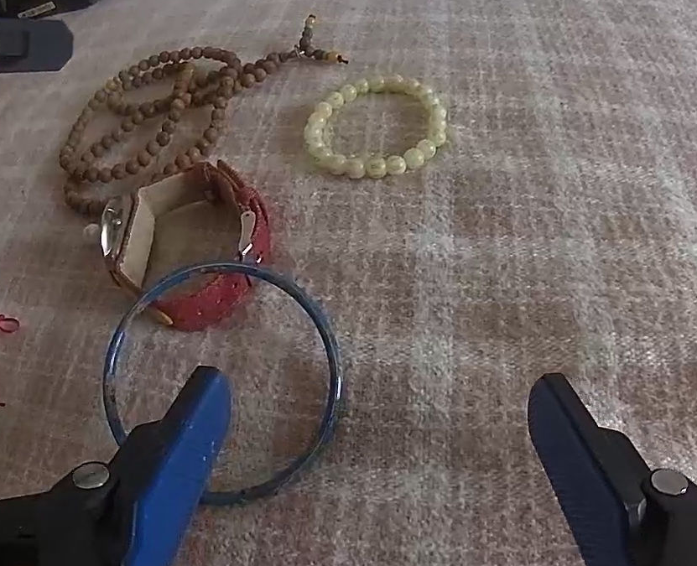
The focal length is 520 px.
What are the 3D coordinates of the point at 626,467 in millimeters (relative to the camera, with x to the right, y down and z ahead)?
(46, 32, 73)

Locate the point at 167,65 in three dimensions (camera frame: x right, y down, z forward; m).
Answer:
(-0.102, -0.118, 0.256)

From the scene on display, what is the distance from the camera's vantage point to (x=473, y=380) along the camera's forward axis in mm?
140

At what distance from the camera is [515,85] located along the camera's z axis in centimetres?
21.2

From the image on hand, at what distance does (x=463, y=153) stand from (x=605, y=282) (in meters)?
0.075

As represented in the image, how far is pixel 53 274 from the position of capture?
0.183m

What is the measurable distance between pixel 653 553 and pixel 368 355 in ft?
0.330

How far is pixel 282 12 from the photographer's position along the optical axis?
0.931 ft

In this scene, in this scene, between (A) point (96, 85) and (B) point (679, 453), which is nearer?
(B) point (679, 453)

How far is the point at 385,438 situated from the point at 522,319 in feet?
0.177

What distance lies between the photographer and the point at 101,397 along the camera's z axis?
5.90 inches

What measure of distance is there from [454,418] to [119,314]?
0.116 meters

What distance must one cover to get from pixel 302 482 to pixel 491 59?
20.5 centimetres

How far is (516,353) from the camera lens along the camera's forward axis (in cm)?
14.3

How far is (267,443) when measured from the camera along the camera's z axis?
138 millimetres

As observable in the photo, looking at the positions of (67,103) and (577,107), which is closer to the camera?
(577,107)

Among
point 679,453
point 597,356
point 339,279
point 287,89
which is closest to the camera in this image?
point 679,453

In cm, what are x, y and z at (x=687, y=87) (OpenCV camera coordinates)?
(16.7, -9.3, 20.1)

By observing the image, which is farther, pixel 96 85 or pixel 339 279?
pixel 96 85

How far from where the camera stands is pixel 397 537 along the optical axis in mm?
119

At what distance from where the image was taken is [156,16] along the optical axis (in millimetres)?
313

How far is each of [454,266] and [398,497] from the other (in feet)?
0.245

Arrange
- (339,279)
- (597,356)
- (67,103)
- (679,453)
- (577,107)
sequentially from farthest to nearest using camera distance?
(67,103)
(577,107)
(339,279)
(597,356)
(679,453)
